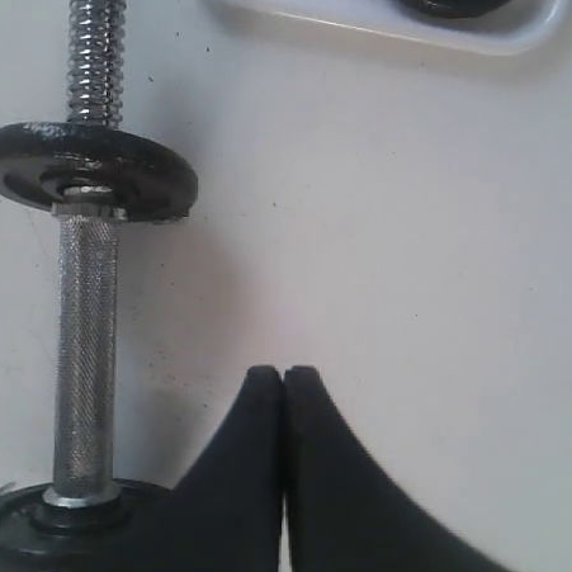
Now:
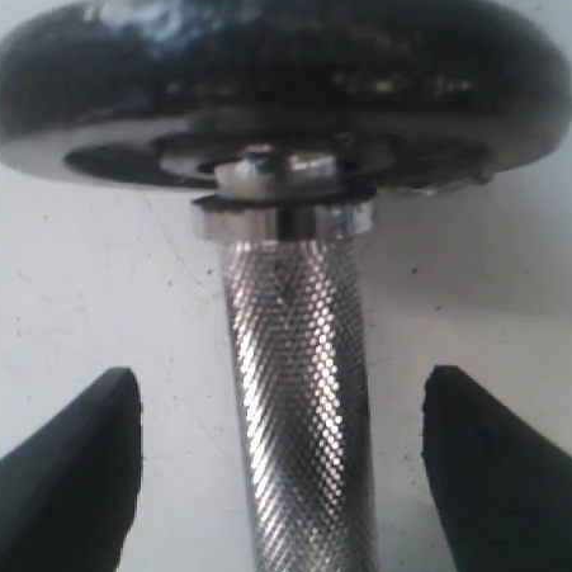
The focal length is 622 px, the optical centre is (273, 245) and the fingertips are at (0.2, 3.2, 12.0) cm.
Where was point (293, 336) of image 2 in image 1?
[86, 260]
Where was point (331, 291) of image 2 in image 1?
[103, 241]
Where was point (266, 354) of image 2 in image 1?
[74, 268]
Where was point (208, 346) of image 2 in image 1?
[51, 299]
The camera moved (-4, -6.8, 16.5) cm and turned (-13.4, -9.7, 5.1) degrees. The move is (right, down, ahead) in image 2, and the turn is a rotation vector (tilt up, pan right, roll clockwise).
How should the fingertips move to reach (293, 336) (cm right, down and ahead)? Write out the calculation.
Match in image 1: (86, 260)
Lens distortion: small
Without the rotation = (86, 260) rotated by (13.4, 9.7, -5.1) degrees = (190, 126)
Parallax in y = 126 − 336 = -210 px
Pixels from centre = 126 − 245 = -119 px
Depth = (focal length × move down − pixels from centre × move ahead) ÷ parallax = (622 × (-6.8) − (-119) × 16.5) ÷ (-210) = (-4229.6 − (-1963.5)) ÷ (-210) = -2266.1 ÷ (-210) = 10.8 cm
Right of the camera = (x − centre x) × depth ÷ focal length = (293 − 273) × 10.8 ÷ 622 = 0.3 cm
Down from the camera = (y − centre y) × depth ÷ focal length = (336 − 245) × 10.8 ÷ 622 = 1.6 cm
From the fingertips = (right, down, depth) − fingertips = (0.3, 1.6, 10.8) − (0.2, 3.2, 12.0) = (0.1, -1.6, -1.2) cm
Between the fingers? no
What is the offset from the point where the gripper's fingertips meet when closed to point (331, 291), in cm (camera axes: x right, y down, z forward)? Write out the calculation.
Match in image 1: (103, 241)
Lens distortion: small
Without the rotation = (103, 241) rotated by (13.4, 9.7, -5.1) degrees = (203, 106)
Parallax in y = 106 − 291 = -185 px
Pixels from centre = 106 − 245 = -139 px
Depth = (focal length × move down − pixels from centre × move ahead) ÷ parallax = (622 × (-6.8) − (-139) × 16.5) ÷ (-185) = (-4229.6 − (-2293.5)) ÷ (-185) = -1936.1 ÷ (-185) = 10.5 cm
Right of the camera = (x − centre x) × depth ÷ focal length = (331 − 273) × 10.5 ÷ 622 = 1.0 cm
Down from the camera = (y − centre y) × depth ÷ focal length = (291 − 245) × 10.5 ÷ 622 = 0.8 cm
From the fingertips = (right, down, depth) − fingertips = (1.0, 0.8, 10.5) − (0.2, 3.2, 12.0) = (0.8, -2.4, -1.5) cm
Between the fingers? no
